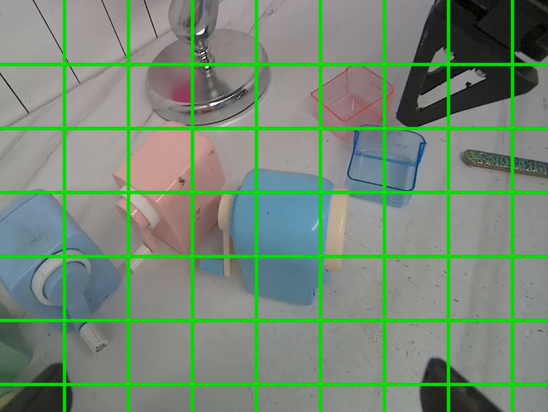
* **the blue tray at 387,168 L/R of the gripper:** right
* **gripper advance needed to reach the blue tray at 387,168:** 21 cm
